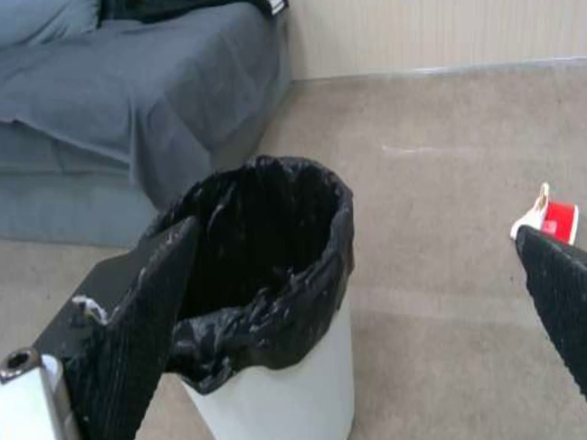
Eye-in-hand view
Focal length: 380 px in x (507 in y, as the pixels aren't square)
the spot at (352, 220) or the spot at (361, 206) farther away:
spot at (361, 206)
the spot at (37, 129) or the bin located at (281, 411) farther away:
spot at (37, 129)
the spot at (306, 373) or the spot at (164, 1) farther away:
spot at (164, 1)
